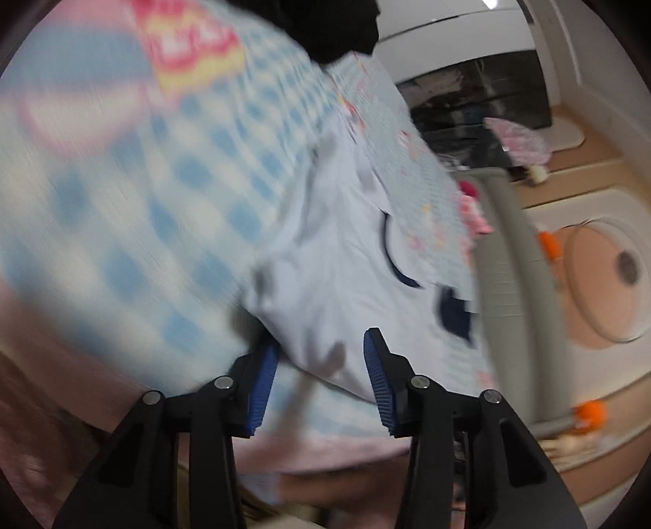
<question>I'd like the distance from the camera to the surface at (279, 167). (in meters) Return JSON.</question>
<answer>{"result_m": 0.156}</answer>
<question>Compute the depth of the surface at (156, 103) in camera coordinates. (in meters) Return JSON.</question>
<answer>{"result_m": 0.078}</answer>
<question>The surface at (266, 230) or the surface at (409, 98): which one is farther away from the camera? Return JSON.</question>
<answer>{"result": "surface at (409, 98)"}</answer>
<question>Next, the distance between the surface at (279, 167) and the surface at (424, 95). (in meters) Return JSON.</question>
<answer>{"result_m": 2.195}</answer>
<question>distance camera the surface at (416, 206)
(in meters) Return JSON.</question>
<answer>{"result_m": 0.641}</answer>
